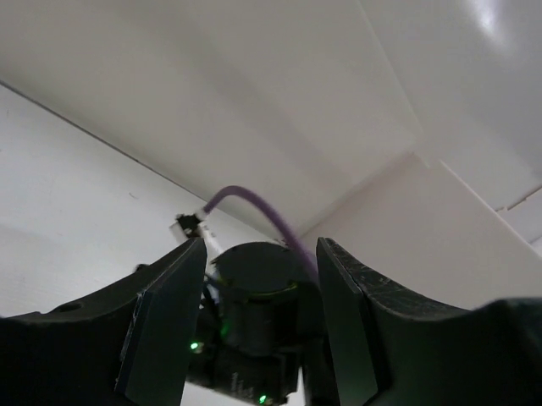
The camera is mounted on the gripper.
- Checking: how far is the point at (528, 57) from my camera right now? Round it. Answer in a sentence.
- From the viewpoint of this photo, the point at (528, 57) is 0.87 metres away.
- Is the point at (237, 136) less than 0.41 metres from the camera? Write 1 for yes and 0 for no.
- 0
